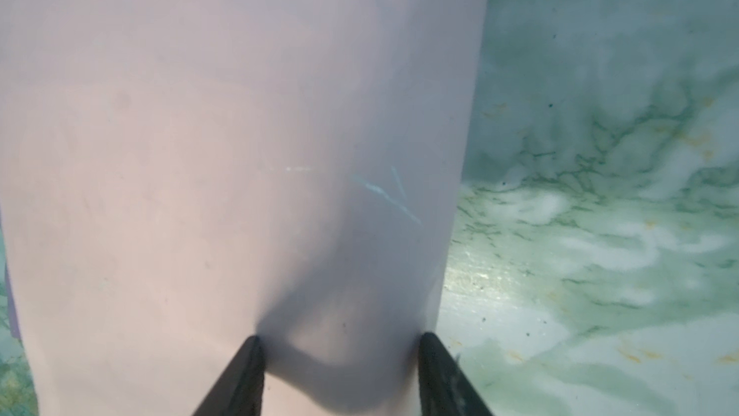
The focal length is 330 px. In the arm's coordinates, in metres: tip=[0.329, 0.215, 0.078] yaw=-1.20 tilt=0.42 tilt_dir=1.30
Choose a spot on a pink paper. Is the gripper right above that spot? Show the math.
Pink paper: pixel (222, 78)
Going straight down, the gripper lands at: (336, 351)
Offset right in the image ≈ -0.024 m
Offset up in the image ≈ 0.071 m
Image right, in the arm's axes = (cos(yaw), sin(yaw)) = (cos(-1.20), sin(-1.20)) = (0.362, -0.932)
Image up, in the arm's axes = (-sin(yaw), cos(yaw)) = (0.932, 0.362)
Move = offset right · image right + offset up · image up = -0.024 · (0.362, -0.932) + 0.071 · (0.932, 0.362) = (0.057, 0.048) m
Goal = tip + move = (0.329, 0.215) + (0.057, 0.048) = (0.386, 0.263) m
Distance to move = √(0.057² + 0.048²) = 0.075 m
Lined up (within 0.02 m)? 0.075 ≥ 0.02, so no
